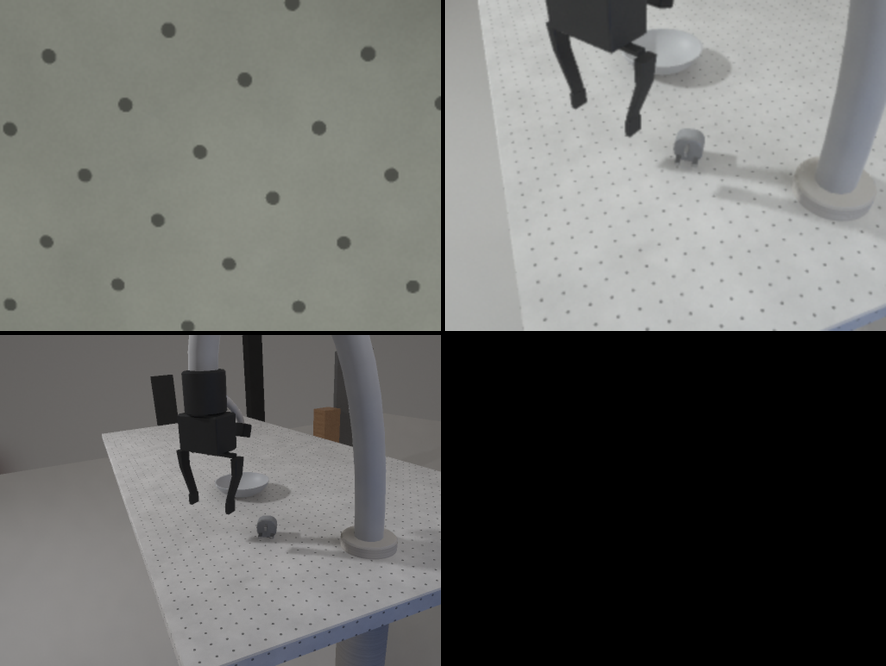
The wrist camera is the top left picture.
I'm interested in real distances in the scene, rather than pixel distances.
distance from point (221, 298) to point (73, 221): 1.6 inches
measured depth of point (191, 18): 7.3 inches
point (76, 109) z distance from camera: 7.7 inches
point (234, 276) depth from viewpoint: 7.8 inches
